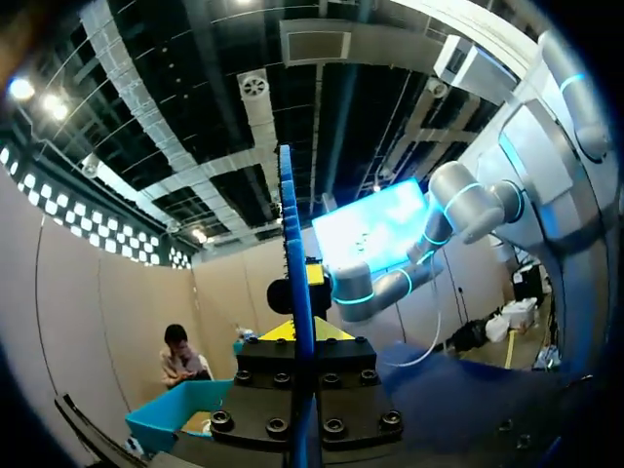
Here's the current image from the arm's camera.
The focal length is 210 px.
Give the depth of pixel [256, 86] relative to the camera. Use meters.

3.697 m

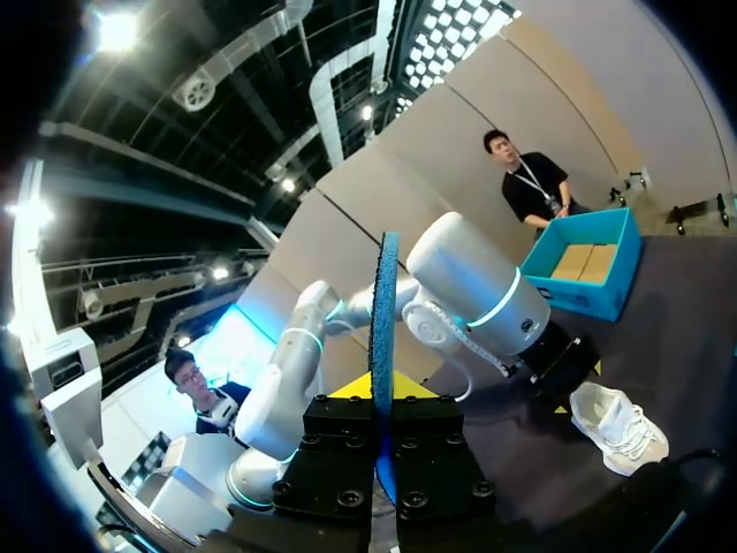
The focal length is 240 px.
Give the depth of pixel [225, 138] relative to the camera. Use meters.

3.344 m

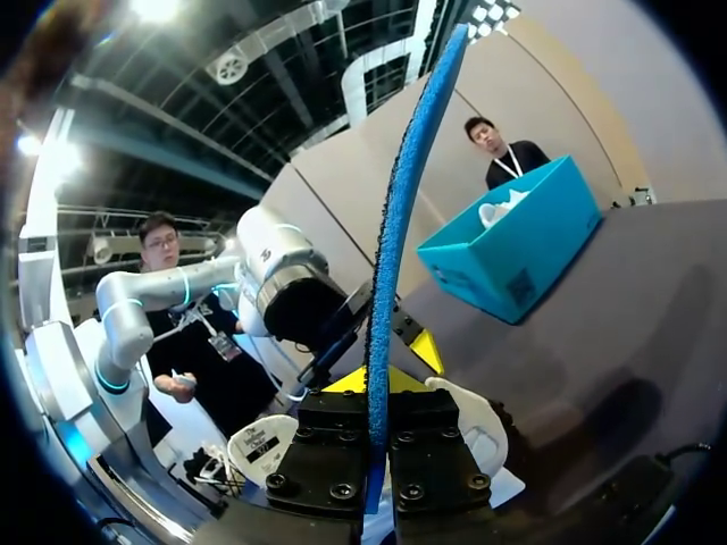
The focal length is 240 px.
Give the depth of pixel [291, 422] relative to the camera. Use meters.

0.163 m

